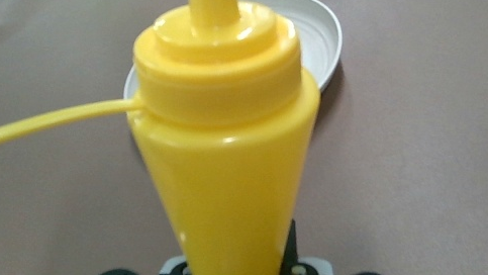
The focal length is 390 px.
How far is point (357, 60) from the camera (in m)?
0.34
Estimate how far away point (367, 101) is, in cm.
30.0
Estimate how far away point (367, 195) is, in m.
0.25
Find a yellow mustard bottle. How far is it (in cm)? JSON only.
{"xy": [222, 126], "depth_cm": 8.0}
